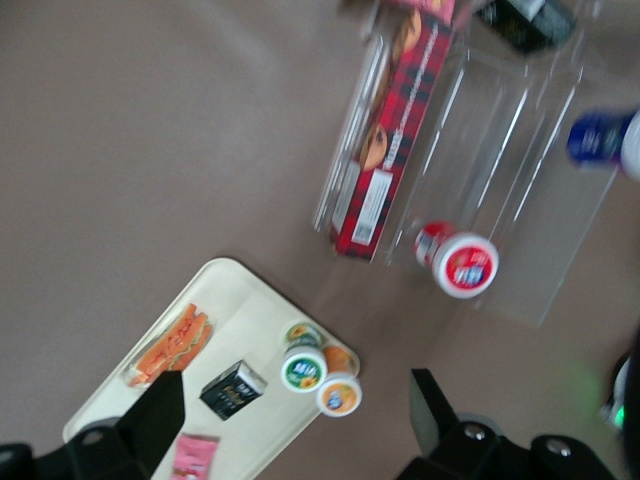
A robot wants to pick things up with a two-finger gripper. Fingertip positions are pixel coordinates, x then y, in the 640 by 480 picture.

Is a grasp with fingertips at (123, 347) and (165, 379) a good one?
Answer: Yes

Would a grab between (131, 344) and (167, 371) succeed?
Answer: Yes

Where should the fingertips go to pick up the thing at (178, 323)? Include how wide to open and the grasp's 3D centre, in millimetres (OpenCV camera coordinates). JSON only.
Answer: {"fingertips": [[145, 333], [199, 367]], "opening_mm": 86, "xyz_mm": [-208, 152, 526]}

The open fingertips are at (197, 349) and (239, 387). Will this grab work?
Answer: No

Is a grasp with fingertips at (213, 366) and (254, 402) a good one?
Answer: Yes

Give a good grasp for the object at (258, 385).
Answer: [[212, 365], [253, 404]]

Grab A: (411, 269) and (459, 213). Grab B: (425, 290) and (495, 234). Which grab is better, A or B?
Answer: B

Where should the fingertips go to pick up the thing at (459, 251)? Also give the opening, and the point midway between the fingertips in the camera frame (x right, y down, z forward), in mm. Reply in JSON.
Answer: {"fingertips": [[429, 288], [483, 225]], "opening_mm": 79, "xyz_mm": [126, 16, 370]}

